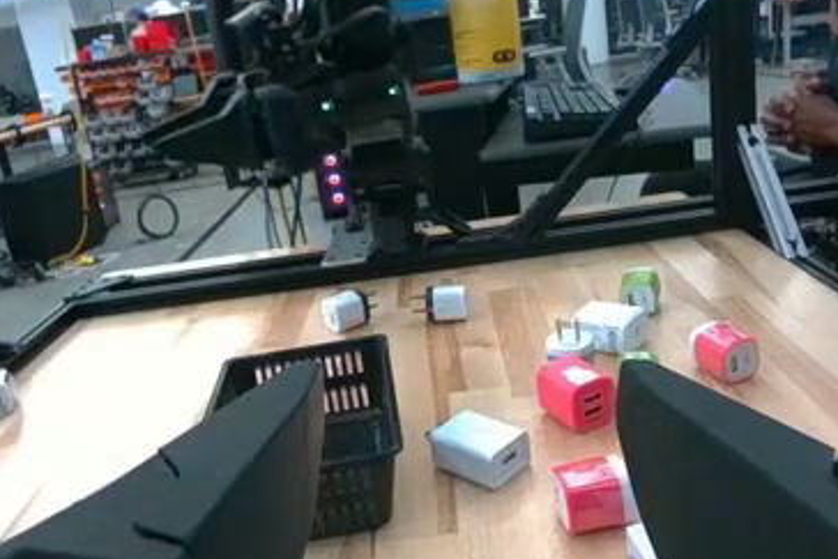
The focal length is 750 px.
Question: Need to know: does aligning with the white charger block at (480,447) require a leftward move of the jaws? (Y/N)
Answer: N

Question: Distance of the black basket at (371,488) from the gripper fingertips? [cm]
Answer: 30.3 cm away.

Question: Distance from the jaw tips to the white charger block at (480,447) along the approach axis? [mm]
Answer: 261 mm more.

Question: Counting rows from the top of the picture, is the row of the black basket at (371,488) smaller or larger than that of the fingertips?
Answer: The row number is larger for the black basket at (371,488).

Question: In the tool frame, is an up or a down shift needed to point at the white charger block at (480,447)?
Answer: Move the gripper down.

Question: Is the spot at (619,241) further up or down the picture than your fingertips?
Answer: The spot at (619,241) is further up in the picture.

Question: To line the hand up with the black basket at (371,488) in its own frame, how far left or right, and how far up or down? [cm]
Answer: Shift 3.0 cm to the left and 19.4 cm down.

